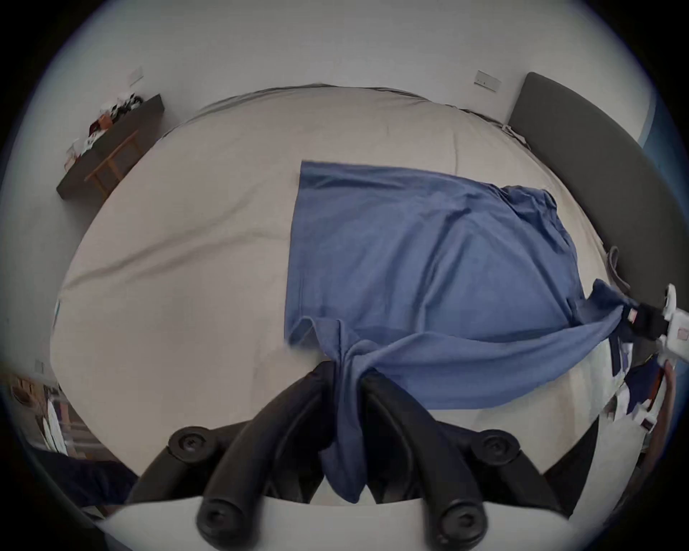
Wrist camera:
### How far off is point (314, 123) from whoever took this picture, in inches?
18.7 inches.

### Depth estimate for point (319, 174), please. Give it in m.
0.318 meters.

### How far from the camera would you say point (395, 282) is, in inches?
9.5 inches.

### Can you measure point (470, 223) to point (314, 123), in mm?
492 millimeters.

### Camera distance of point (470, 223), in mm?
298 millimeters.

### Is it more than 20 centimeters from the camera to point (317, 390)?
No.

